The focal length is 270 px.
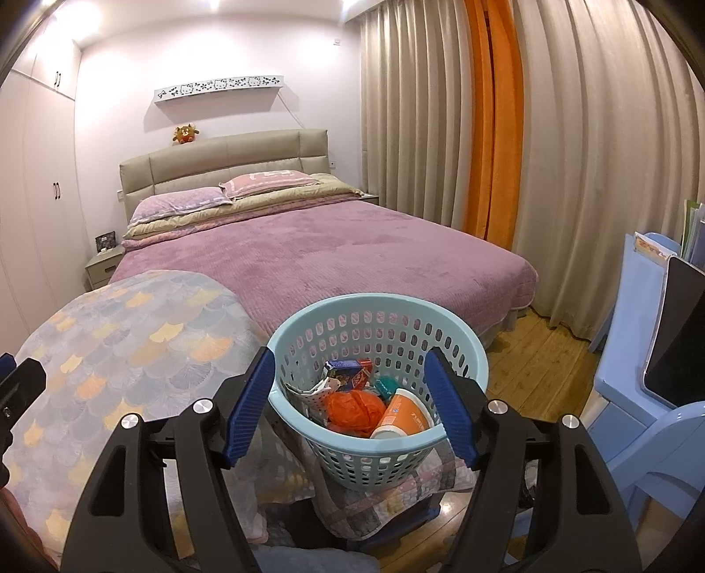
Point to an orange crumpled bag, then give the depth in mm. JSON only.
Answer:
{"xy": [354, 408], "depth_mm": 319}

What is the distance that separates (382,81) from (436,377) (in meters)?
2.721

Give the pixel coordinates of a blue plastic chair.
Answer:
(638, 419)

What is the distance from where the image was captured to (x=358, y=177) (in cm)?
275.2

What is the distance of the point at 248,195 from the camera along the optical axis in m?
1.648

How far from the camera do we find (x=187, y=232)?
1409mm

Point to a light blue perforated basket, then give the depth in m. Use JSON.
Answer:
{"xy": [378, 445], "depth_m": 0.198}

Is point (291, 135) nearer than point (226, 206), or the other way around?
point (226, 206)

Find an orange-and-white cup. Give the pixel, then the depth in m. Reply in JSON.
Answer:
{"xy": [402, 417], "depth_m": 0.305}

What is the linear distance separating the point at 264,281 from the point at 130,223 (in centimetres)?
125.7

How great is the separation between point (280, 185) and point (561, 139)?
185.0 centimetres

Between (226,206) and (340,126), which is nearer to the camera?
(226,206)

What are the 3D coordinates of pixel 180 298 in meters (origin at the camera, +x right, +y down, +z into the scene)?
(-0.284, 0.019, 0.386)

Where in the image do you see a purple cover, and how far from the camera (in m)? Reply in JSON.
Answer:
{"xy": [335, 260], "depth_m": 0.971}

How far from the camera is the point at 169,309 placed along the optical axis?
361 millimetres

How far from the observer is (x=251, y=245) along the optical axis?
45.33 inches

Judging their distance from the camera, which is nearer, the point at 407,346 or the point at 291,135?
the point at 407,346

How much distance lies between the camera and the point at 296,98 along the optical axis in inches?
82.59

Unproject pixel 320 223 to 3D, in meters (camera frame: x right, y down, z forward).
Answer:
(-0.167, -0.343, 1.438)

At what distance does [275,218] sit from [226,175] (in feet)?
2.571

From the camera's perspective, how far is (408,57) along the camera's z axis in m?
1.636

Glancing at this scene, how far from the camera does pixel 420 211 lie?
2177 millimetres
